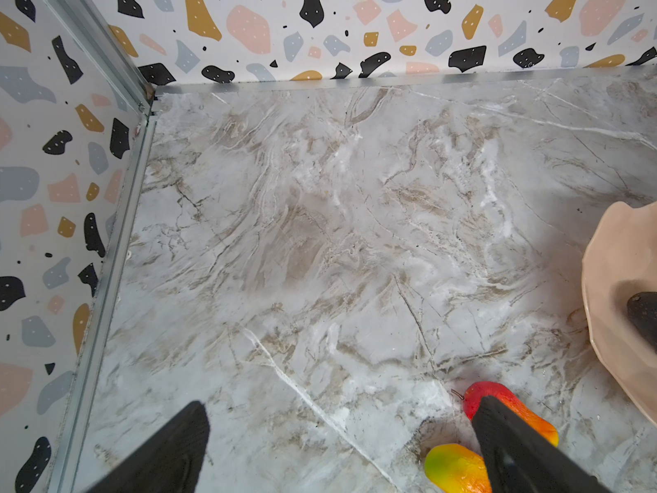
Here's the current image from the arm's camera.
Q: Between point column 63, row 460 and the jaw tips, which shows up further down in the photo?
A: Point column 63, row 460.
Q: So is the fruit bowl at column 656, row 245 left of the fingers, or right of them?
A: Right!
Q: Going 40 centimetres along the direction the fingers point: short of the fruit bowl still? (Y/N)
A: N.
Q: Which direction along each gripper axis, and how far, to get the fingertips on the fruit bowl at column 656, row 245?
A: 35.2 centimetres to the right, 3.9 centimetres down and 21.4 centimetres forward.
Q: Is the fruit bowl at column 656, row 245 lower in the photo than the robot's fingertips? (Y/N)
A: N.
